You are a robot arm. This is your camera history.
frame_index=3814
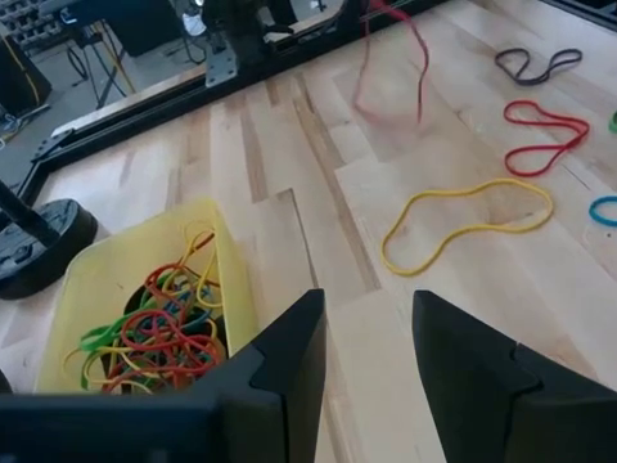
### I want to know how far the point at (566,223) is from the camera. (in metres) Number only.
0.274

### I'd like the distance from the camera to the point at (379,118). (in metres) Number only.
0.441

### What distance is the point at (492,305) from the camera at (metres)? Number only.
0.254

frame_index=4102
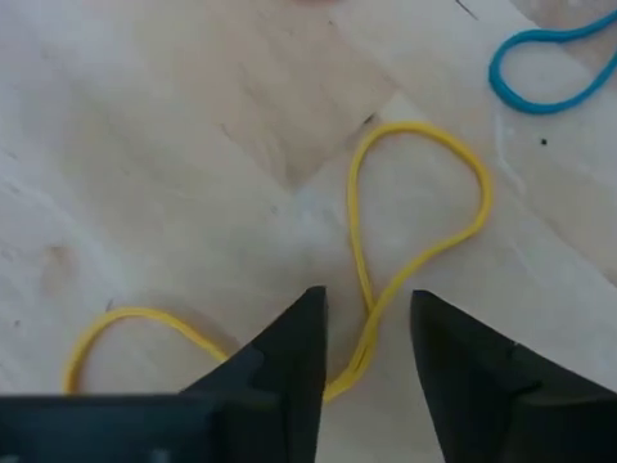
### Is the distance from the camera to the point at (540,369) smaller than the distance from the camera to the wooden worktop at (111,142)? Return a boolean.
True

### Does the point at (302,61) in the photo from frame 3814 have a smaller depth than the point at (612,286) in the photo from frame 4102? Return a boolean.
False

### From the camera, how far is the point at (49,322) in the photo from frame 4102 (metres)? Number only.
0.107

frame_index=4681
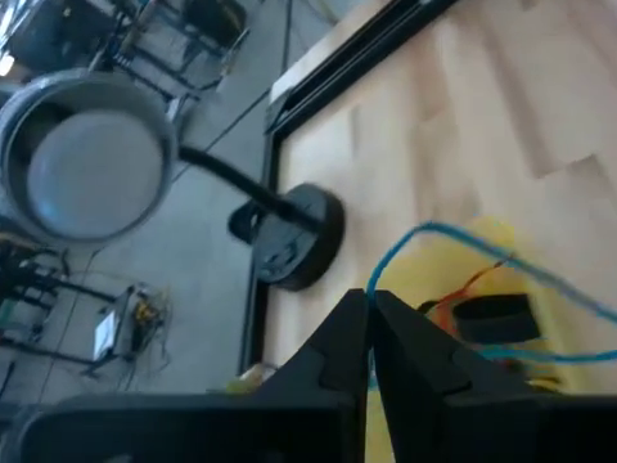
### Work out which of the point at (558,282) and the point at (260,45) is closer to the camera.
point at (558,282)

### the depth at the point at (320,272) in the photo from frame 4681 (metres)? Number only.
0.440

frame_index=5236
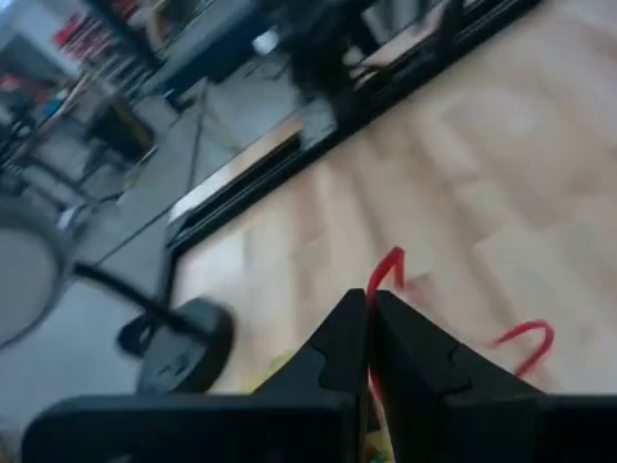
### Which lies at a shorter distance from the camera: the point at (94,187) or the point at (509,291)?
point at (509,291)

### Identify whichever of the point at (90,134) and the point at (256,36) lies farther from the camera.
point at (90,134)

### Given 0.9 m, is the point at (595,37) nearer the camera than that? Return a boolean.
True

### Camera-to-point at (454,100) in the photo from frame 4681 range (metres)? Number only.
0.401

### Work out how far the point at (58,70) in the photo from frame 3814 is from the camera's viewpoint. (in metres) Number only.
4.217

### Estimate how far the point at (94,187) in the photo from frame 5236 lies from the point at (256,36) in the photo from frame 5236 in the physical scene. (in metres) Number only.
3.788

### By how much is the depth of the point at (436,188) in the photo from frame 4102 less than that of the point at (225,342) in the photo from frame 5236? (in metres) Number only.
0.358

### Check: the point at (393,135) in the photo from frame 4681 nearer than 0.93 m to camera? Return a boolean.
True

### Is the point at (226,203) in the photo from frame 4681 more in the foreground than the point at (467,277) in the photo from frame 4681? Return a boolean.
False

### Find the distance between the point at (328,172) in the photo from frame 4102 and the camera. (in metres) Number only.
0.113

